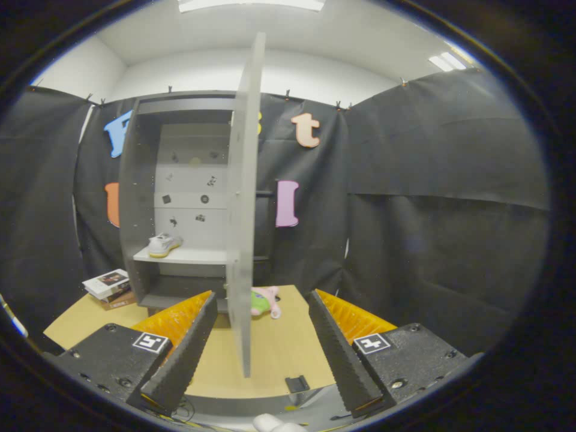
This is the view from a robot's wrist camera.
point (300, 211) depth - 128.2cm.
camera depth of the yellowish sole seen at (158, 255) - 46.1cm.
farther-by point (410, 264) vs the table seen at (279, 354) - 50.4cm.
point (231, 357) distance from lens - 41.1cm.
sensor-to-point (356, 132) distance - 127.6cm.
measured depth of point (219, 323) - 60.3cm.
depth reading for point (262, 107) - 115.9cm.
